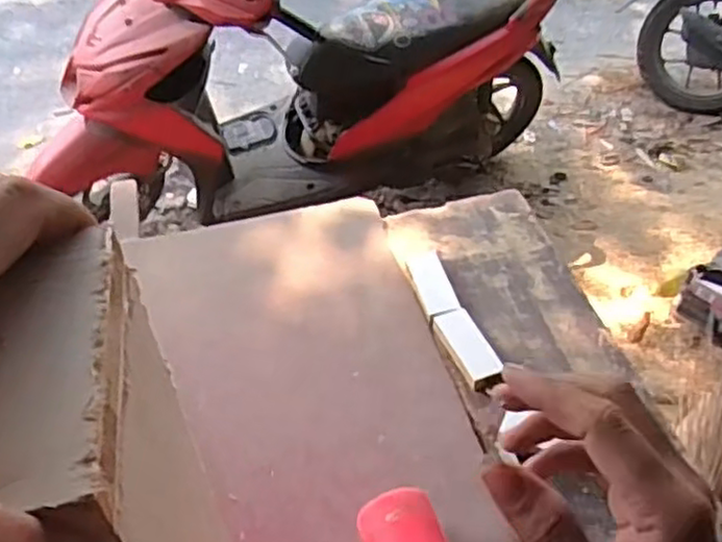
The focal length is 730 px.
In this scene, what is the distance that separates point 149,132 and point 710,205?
1961 millimetres

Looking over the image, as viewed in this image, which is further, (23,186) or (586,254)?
(586,254)

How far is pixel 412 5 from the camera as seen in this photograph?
210.2cm

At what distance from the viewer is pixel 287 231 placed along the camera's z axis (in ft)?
3.336

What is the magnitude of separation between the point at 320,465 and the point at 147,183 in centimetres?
165.5

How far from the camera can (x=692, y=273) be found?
6.507 ft

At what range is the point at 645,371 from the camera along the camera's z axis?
1.887 meters

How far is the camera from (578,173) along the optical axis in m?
2.820

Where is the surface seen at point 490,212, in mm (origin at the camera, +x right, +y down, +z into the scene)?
(182, -83, 1034)

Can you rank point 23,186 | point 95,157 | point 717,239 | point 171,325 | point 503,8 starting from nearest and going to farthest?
point 23,186 < point 171,325 < point 95,157 < point 503,8 < point 717,239

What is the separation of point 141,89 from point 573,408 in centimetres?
164.0

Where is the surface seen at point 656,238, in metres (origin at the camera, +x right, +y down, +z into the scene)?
(0.945, -0.105, 2.345)

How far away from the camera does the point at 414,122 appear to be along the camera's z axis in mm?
2317

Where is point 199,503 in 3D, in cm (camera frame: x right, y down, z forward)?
(-15.6, 22.5, 70.6)

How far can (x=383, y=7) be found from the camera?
2117mm

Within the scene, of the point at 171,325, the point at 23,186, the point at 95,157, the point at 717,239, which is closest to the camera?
the point at 23,186

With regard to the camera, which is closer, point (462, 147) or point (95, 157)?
point (95, 157)

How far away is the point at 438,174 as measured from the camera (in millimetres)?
2542

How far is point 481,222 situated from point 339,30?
120.1 centimetres

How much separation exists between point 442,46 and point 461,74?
124 mm

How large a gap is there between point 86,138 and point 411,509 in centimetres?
154.1

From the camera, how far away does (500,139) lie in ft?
9.273

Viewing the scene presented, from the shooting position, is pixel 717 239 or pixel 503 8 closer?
pixel 503 8
